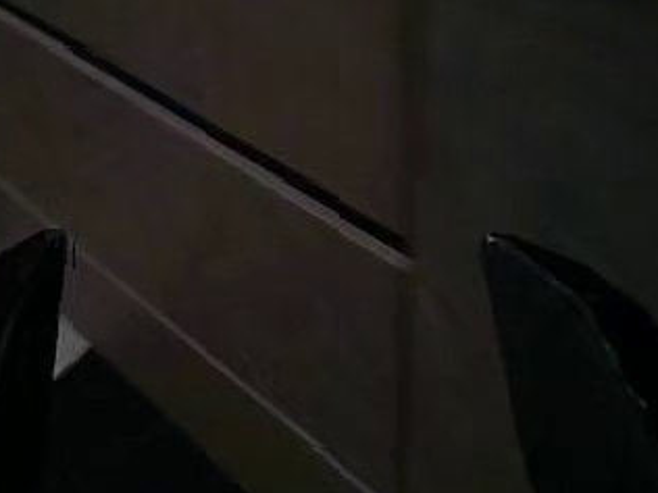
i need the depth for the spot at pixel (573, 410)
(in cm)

around 9.4 centimeters

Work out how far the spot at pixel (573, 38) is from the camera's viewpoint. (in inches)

around 8.4 inches

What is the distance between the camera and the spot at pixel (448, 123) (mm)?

around 266 millimeters

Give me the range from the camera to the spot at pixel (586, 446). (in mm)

around 92 millimeters

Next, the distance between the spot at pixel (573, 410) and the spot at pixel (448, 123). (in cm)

around 18.1 centimeters

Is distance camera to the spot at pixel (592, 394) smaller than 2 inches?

nope

